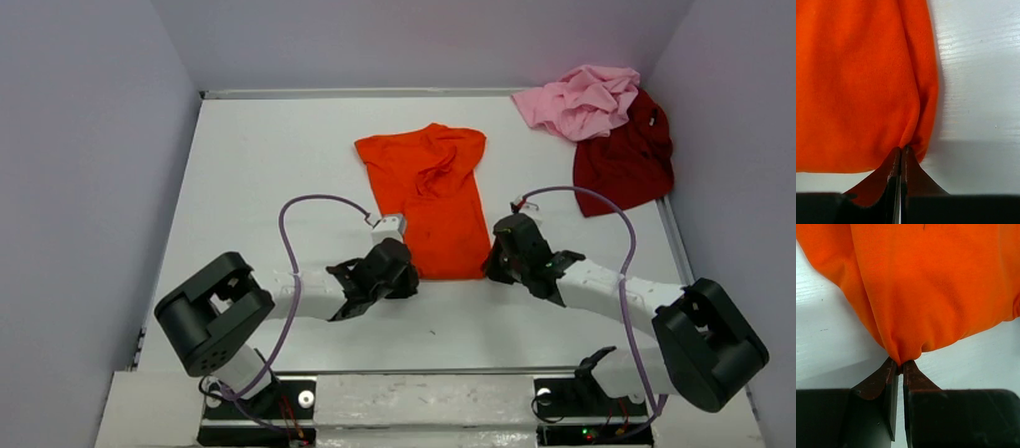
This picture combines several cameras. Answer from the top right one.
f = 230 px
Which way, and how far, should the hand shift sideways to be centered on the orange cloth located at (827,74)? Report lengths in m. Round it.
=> 0.05 metres left
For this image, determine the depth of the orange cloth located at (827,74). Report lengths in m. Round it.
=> 0.15 metres
